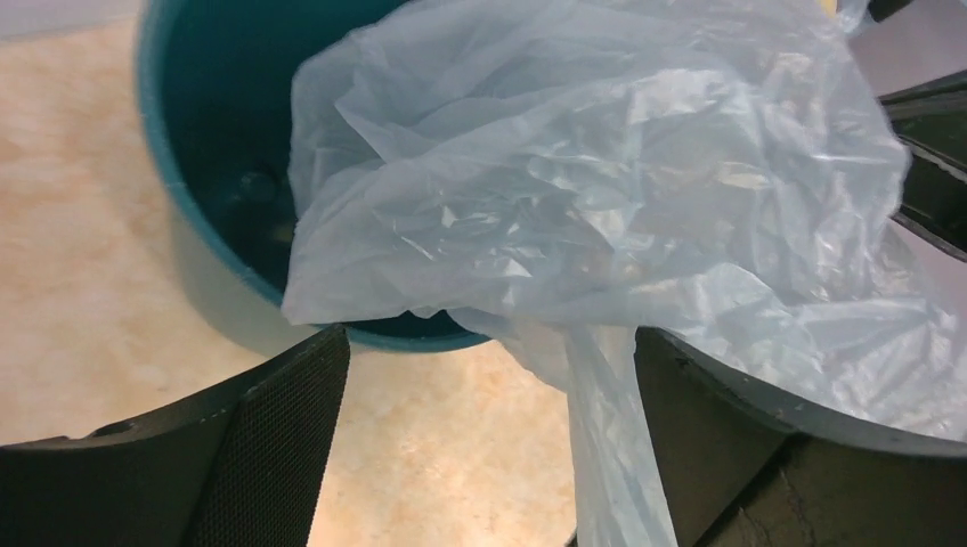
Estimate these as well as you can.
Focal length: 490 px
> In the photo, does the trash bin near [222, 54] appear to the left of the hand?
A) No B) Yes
B)
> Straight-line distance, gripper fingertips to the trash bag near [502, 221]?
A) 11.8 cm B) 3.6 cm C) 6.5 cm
B)
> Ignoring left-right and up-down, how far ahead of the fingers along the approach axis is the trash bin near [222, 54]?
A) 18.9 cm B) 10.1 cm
A)
